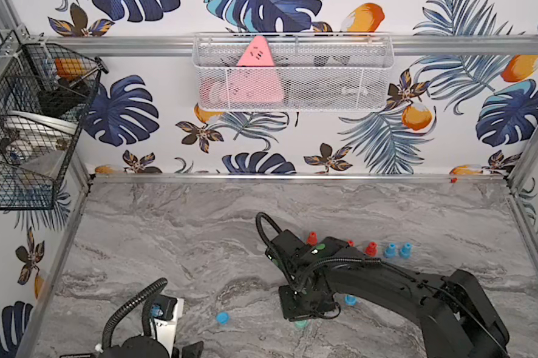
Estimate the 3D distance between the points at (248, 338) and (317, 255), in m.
0.321
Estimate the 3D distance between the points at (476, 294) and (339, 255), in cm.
20.4
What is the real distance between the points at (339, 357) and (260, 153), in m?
0.586
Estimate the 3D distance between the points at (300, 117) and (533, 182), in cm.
65.0
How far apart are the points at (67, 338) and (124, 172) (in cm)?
51.4
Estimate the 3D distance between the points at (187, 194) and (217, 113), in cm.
23.2
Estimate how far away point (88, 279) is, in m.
1.042
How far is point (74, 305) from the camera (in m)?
1.001
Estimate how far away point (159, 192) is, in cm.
121.6
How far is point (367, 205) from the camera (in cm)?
118.3
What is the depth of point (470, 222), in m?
1.147
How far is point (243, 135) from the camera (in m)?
1.181
